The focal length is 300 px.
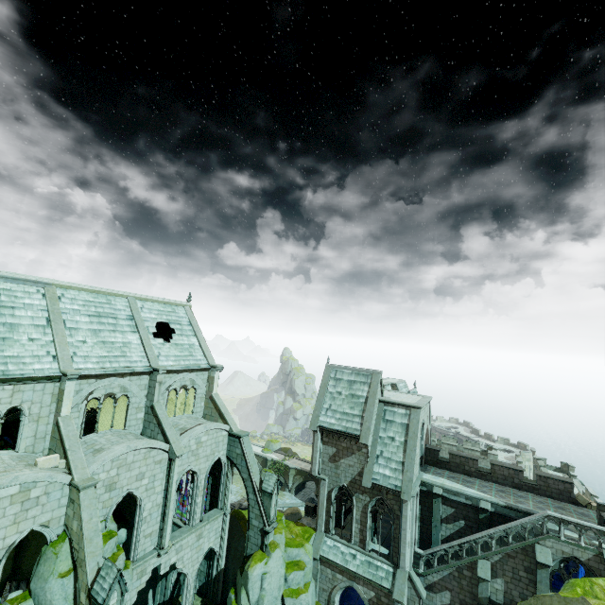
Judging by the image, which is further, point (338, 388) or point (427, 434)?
point (427, 434)

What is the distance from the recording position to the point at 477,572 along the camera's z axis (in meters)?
20.2

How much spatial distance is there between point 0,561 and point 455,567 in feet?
87.4

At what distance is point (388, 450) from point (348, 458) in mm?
3443

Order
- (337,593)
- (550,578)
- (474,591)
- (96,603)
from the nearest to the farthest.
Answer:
(96,603) → (550,578) → (474,591) → (337,593)

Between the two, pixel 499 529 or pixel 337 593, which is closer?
pixel 499 529

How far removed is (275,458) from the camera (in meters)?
58.9

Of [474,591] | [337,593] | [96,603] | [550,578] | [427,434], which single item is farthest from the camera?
[427,434]

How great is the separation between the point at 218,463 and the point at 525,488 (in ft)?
83.7

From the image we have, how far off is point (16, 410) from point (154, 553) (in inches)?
616

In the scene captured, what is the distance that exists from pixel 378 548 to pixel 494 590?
8.62 meters

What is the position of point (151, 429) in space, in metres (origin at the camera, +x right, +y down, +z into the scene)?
(-11.06, 9.33, 22.19)

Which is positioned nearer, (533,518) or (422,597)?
(533,518)

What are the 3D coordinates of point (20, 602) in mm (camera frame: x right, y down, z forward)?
(-13103, 13937, 14047)

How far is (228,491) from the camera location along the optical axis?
2519cm

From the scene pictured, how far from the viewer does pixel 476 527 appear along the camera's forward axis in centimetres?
2320

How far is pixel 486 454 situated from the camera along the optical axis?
144 feet

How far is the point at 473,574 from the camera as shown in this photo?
20.9 m

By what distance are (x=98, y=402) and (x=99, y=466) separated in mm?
4688

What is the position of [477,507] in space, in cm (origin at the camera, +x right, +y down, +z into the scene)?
(1343, 1568, 2317)

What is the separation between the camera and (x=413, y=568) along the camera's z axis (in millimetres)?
22625

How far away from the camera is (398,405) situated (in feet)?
86.2

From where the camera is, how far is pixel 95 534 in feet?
48.9
